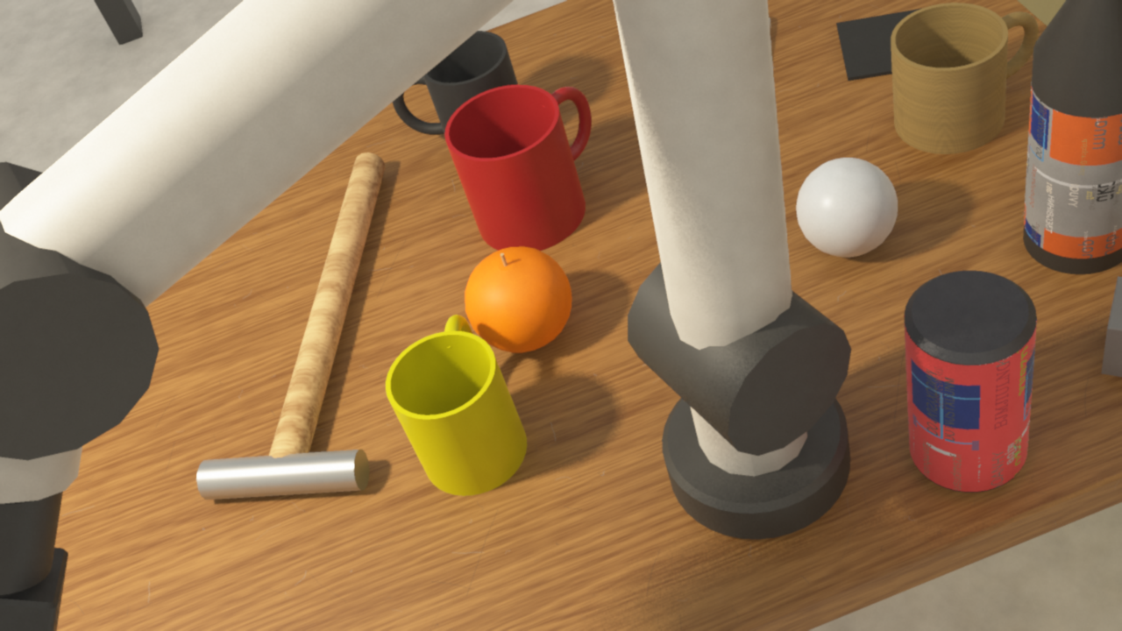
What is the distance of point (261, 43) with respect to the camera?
0.455 meters

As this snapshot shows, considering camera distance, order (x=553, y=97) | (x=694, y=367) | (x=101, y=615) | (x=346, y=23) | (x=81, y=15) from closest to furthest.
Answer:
1. (x=346, y=23)
2. (x=694, y=367)
3. (x=101, y=615)
4. (x=553, y=97)
5. (x=81, y=15)

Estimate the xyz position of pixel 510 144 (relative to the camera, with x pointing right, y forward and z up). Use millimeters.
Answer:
(-39, 971, 131)

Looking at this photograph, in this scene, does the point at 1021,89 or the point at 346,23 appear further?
the point at 1021,89

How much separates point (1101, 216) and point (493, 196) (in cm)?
40.2

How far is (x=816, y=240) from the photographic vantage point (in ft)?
2.771

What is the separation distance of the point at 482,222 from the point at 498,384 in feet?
0.674

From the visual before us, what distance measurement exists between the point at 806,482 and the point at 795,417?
0.182 ft

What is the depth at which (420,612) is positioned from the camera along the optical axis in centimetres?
75.3

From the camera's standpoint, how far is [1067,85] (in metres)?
0.715

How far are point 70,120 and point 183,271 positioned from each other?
6.918 feet

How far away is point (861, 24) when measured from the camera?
1036 millimetres

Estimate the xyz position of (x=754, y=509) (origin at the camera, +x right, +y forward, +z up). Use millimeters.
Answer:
(109, 711, -109)

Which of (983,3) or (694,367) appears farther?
(983,3)

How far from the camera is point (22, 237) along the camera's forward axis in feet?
1.535

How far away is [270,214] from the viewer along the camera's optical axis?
104.6 cm

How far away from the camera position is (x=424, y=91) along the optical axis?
1116 mm
